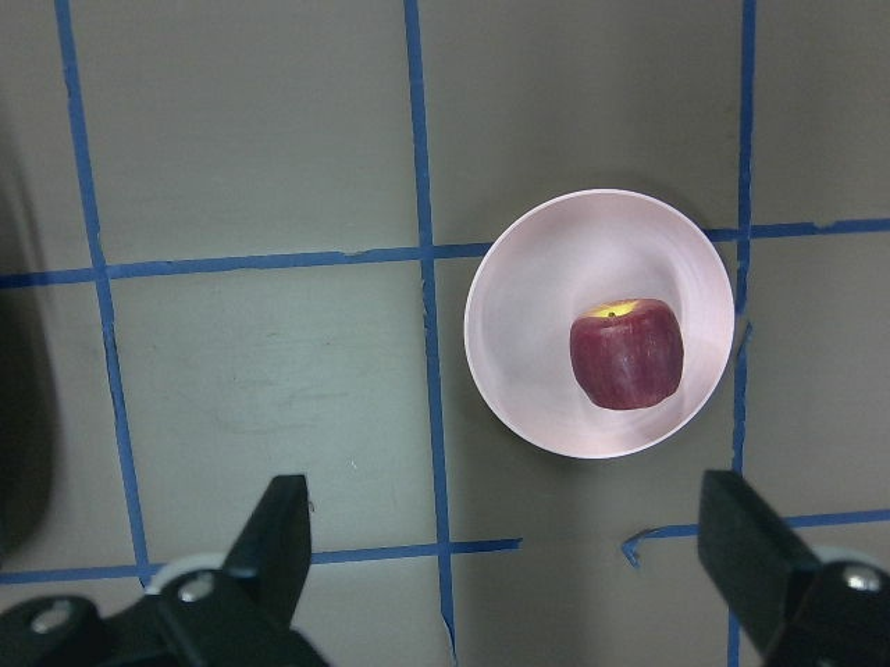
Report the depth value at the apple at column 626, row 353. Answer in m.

It's 0.419 meters away.

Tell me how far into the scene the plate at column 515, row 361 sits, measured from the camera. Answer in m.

Maybe 0.490 meters.

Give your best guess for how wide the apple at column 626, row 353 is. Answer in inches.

Maybe 2.9 inches.

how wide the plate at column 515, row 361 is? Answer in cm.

roughly 19.4 centimeters

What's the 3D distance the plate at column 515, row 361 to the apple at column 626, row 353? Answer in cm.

About 9.7 centimeters, straight-line.

